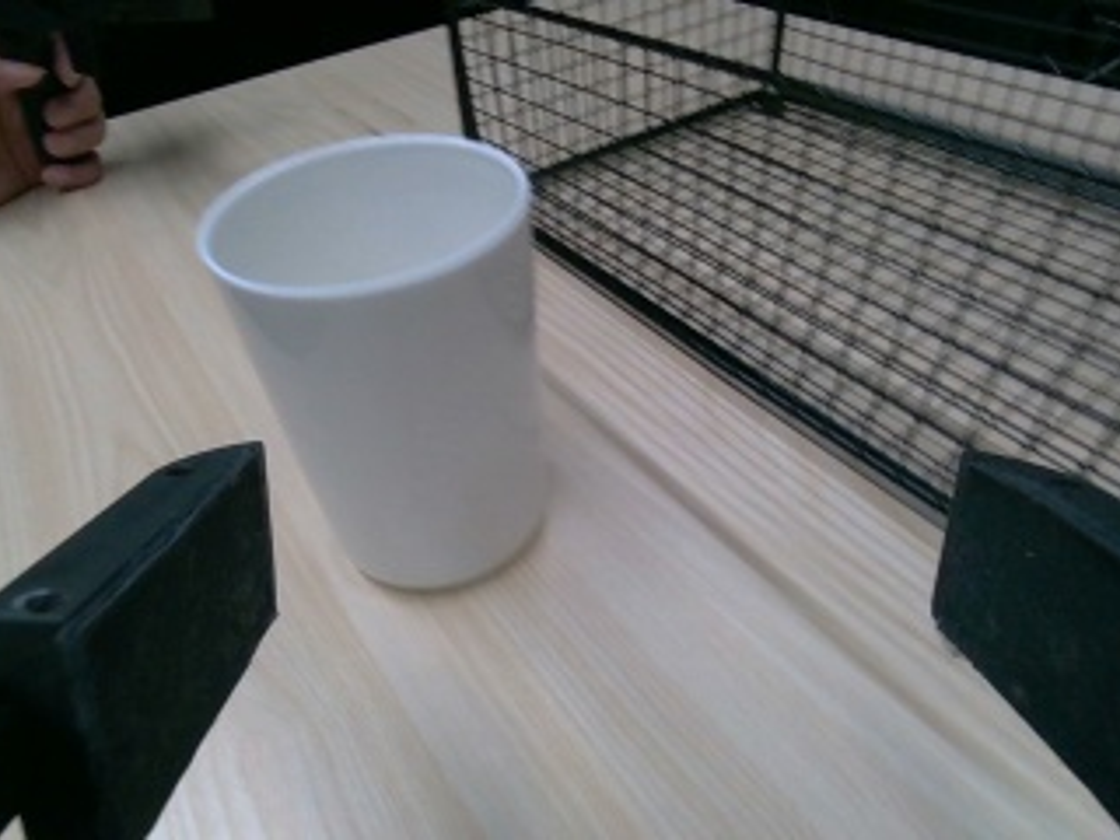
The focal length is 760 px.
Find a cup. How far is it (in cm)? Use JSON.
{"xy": [390, 351], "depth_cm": 15.2}
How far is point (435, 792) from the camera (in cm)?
17.5
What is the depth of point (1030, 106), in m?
0.413
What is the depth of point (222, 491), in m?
0.079
